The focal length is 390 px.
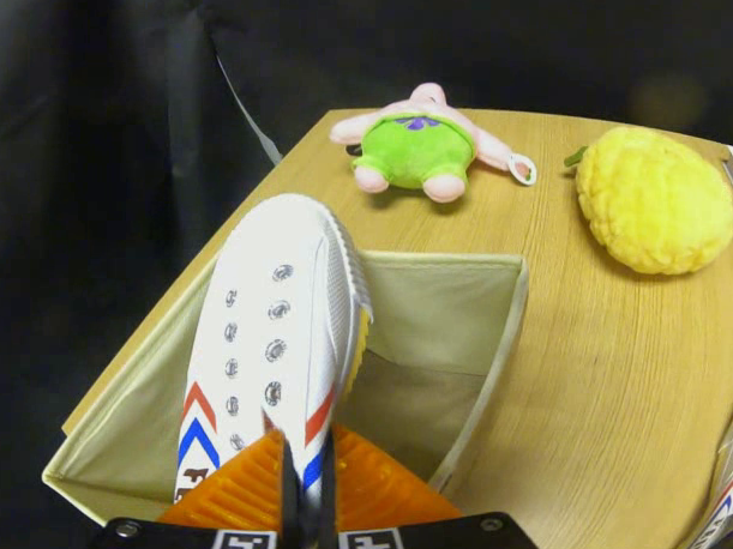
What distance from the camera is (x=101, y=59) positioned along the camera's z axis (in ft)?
1.893

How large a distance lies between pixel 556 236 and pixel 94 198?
0.846m

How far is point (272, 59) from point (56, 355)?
942mm

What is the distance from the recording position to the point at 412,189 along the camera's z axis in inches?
19.66

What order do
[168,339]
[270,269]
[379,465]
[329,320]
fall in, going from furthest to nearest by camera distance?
[168,339]
[270,269]
[329,320]
[379,465]

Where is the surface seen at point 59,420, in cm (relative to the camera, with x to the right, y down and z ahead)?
(-69.8, 40.7, 65.3)

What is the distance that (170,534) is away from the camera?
0.191 ft

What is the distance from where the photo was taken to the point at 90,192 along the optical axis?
2.204ft

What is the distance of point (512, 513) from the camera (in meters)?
0.228

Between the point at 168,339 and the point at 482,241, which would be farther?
the point at 482,241

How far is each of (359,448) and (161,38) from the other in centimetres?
100.3

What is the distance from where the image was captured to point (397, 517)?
0.082 m

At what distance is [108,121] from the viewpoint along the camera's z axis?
655mm

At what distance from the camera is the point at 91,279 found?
71.8cm

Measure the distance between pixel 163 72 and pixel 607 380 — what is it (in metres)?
1.026

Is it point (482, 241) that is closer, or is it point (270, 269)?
point (270, 269)

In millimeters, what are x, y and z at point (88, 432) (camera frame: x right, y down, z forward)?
(-159, 110, 172)

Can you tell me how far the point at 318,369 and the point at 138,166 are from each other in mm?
862

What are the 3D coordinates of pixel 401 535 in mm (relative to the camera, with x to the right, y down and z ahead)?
(10, 64, 67)

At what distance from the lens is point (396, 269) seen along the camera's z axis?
225 mm

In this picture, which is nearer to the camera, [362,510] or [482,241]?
[362,510]

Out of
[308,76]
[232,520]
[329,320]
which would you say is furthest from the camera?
[308,76]

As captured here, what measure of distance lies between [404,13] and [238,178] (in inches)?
26.09
